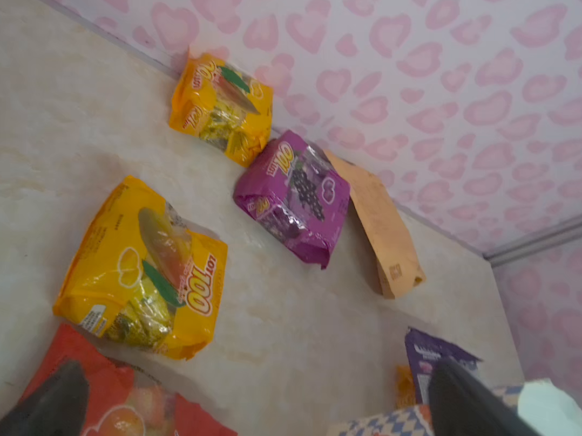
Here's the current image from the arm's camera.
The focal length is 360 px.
> Advising a photographer using on-camera flash on two matching objects: which risks being underexposed, the yellow snack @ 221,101 or the yellow packet @ 141,290?
A) the yellow packet B) the yellow snack
B) the yellow snack
> If the arm is centered on the small purple packet @ 292,193 and needs to be centered on the yellow packet @ 141,290, does it move right or left in the camera view?
A) left B) right
A) left
> To guide a person at the camera from the yellow packet @ 141,290 to the small purple packet @ 292,193, do I say go left or right?
A) left B) right
B) right
> Suppose a radar at the camera lens pinged once. Would the echo off the yellow packet @ 141,290 arrive before the echo off the yellow snack?
A) yes B) no
A) yes
